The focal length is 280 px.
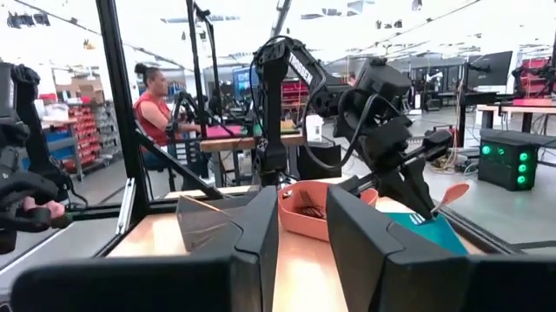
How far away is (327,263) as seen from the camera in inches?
19.39

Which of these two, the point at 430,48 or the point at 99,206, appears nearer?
the point at 99,206

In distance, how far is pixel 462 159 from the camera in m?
3.643

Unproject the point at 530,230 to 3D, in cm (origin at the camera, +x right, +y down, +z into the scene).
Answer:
(194.2, 56.5, 214.4)

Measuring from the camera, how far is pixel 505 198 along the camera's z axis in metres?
2.782

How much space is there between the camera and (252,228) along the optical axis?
0.071m

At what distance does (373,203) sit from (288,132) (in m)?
1.567

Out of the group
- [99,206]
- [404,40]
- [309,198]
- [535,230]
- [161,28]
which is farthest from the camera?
[404,40]

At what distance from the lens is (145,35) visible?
4.373 meters

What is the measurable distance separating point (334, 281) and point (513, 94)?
4.082 m

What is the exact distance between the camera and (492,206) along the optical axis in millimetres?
2612

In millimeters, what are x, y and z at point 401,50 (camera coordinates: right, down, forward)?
(2133, -1825, 4796)

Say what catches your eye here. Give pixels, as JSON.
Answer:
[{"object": "person", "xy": [156, 99]}]

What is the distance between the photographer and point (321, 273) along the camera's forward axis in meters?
0.466

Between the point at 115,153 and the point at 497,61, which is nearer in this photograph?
the point at 497,61

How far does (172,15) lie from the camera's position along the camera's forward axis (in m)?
4.388

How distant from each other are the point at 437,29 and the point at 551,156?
259.6cm

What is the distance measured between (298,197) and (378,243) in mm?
633
